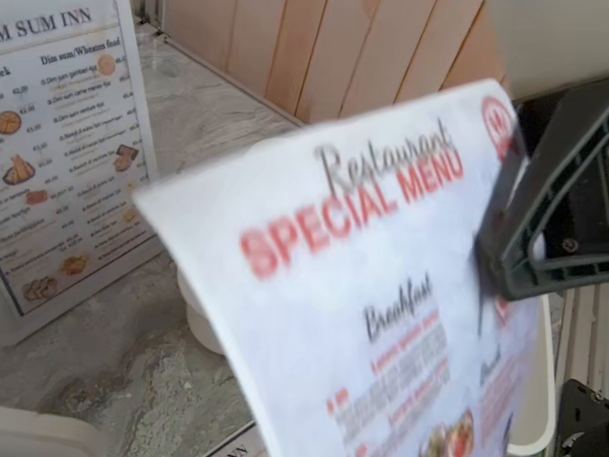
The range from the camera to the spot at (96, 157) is 394 mm.
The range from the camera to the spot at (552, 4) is 162 mm.
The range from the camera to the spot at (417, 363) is 104 mm.
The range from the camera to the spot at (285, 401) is 74 mm.
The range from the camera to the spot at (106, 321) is 428 mm.
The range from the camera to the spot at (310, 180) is 86 mm.
